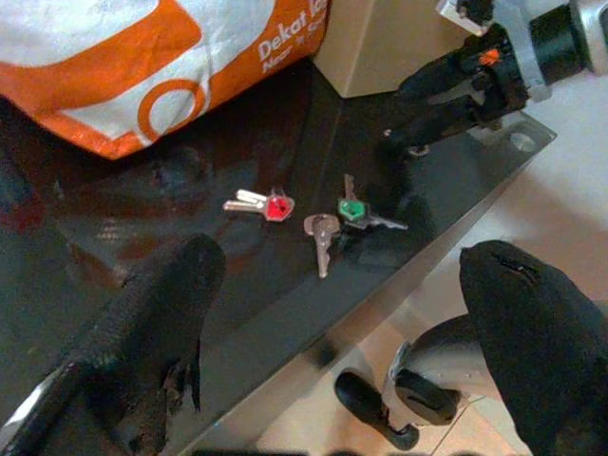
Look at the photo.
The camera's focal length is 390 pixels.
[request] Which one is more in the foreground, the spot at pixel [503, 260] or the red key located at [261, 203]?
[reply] The spot at pixel [503, 260].
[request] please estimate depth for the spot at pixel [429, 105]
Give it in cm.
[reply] 31.7 cm.
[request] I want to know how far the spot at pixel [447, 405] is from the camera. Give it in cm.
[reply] 47.3 cm.
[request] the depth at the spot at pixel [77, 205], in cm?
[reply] 27.6 cm.
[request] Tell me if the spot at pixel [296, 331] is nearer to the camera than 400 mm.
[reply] Yes.
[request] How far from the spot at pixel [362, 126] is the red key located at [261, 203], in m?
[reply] 0.144 m.
